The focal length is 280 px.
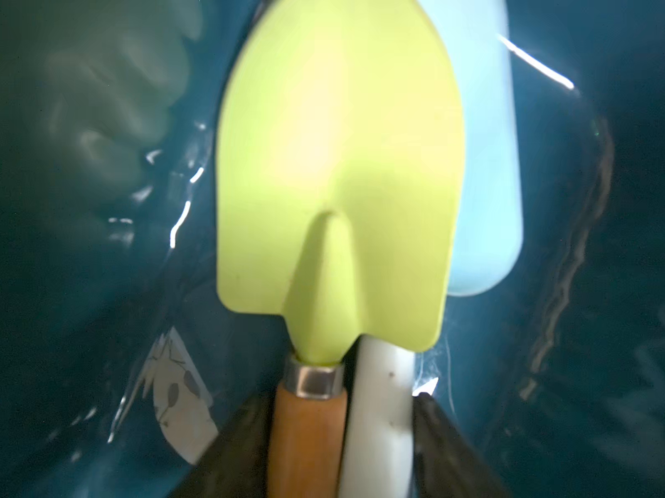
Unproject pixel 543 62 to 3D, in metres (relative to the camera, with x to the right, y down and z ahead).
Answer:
(0.063, -0.052, 0.081)

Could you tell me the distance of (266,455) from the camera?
3.16 inches

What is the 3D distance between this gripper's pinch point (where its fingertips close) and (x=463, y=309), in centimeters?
5.4

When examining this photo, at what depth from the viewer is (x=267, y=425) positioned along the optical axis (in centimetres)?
8.3

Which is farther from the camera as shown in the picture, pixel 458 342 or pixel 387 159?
pixel 458 342

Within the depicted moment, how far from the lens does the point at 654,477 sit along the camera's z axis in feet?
0.222

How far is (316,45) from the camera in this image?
0.067 meters

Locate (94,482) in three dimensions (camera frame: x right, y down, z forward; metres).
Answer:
(-0.076, 0.070, 0.092)

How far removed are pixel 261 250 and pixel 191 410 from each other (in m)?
0.059

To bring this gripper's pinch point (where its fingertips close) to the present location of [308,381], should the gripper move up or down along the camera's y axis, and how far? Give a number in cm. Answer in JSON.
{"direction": "up", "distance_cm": 1.8}

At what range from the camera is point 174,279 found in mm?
91

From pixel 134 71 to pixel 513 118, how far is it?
3.98 inches

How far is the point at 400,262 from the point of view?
0.241ft

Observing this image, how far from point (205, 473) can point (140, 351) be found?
47 mm

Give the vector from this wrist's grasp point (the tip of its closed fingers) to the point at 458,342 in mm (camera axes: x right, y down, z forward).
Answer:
(44, -17, 7)

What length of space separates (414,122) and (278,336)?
0.073 metres

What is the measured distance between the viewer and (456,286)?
9.4cm

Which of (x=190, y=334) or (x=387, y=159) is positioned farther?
(x=190, y=334)

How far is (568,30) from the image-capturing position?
0.240 feet

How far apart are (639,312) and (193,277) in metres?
0.136

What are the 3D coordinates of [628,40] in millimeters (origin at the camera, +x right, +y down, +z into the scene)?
(74, -49, 67)

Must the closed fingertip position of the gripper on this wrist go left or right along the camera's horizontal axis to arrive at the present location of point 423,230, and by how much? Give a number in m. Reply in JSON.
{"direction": "right", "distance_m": 0.021}

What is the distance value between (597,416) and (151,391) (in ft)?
0.457

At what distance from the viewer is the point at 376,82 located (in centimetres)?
7.0

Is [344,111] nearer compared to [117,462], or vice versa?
[344,111]
